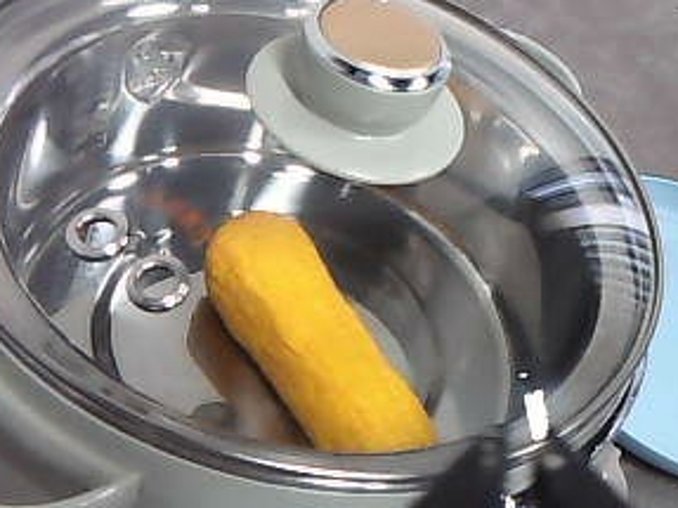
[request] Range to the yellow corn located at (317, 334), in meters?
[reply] The depth is 0.378 meters.
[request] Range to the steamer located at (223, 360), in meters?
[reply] Depth: 0.416 meters.
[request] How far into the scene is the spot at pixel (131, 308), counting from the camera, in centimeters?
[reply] Roughly 42.6 centimeters.
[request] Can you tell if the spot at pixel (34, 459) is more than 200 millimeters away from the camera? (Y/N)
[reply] Y
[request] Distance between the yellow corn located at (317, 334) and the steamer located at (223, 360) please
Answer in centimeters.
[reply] Just about 5.3 centimeters.
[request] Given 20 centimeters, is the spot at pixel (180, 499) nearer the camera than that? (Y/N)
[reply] N
